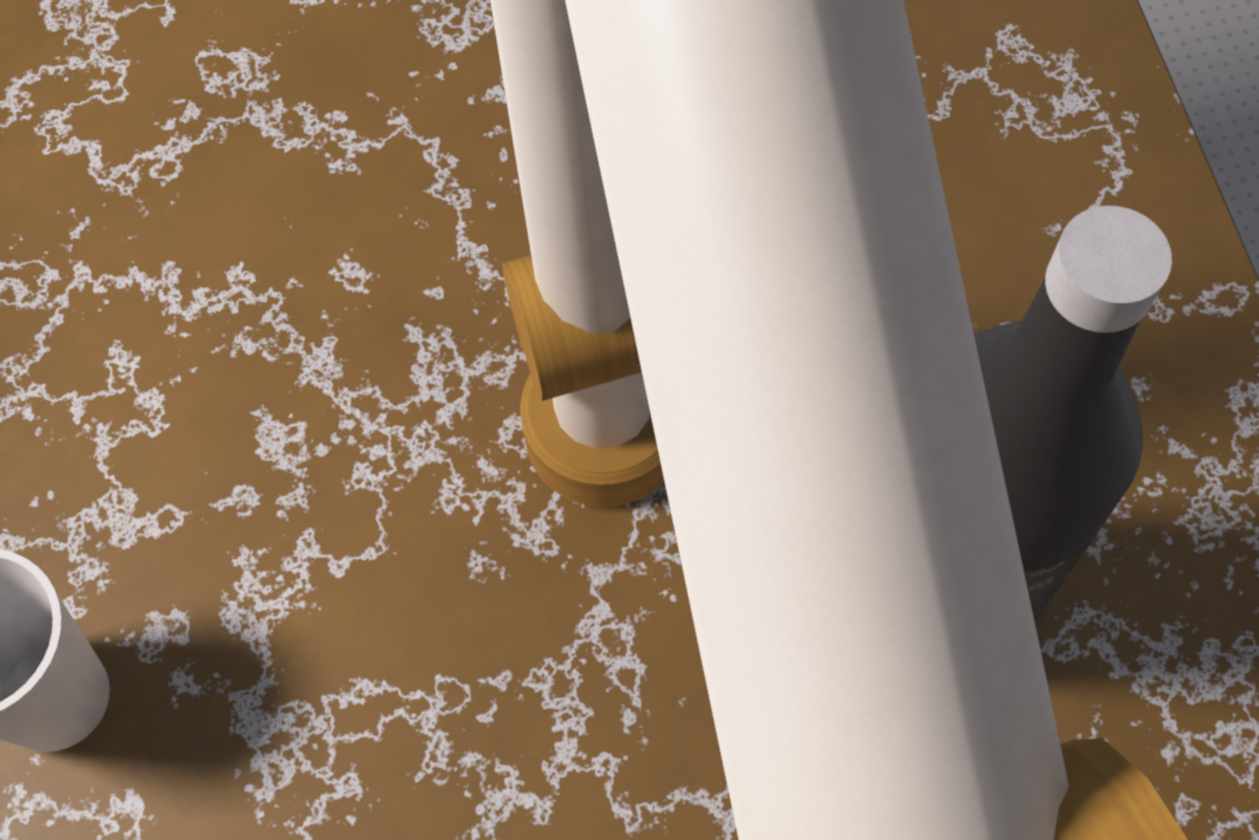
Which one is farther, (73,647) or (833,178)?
(73,647)

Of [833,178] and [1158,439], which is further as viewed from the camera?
[1158,439]

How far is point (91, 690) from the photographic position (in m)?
0.677

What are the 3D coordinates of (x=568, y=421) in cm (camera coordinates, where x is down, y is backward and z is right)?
(0.1, -70.1, -2.6)

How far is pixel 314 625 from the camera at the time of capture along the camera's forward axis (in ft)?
2.356

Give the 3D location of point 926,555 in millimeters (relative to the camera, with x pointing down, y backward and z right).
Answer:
(16, -193, 35)

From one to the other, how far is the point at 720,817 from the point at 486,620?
131 millimetres

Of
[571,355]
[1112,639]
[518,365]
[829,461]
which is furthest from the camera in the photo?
[518,365]

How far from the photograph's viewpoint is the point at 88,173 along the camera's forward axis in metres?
0.814

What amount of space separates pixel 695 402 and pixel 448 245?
23.94 inches

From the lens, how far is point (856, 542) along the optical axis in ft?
0.630

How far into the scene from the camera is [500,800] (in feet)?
2.251

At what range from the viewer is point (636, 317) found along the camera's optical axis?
20.9 cm

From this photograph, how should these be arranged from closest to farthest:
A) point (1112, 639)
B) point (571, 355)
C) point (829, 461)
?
point (829, 461) → point (571, 355) → point (1112, 639)

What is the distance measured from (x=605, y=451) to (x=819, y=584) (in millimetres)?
520

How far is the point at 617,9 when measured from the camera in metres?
0.200

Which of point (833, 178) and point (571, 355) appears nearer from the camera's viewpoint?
point (833, 178)

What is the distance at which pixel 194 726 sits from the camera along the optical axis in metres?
0.701

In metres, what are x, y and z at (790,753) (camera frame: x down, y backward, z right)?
(0.040, -0.196, 0.019)

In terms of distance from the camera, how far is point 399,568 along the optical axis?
2.389 ft

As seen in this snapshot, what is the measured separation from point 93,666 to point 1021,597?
55.1 cm

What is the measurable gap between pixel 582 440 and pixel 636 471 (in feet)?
0.088

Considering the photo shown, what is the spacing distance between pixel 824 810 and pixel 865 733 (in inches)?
0.42
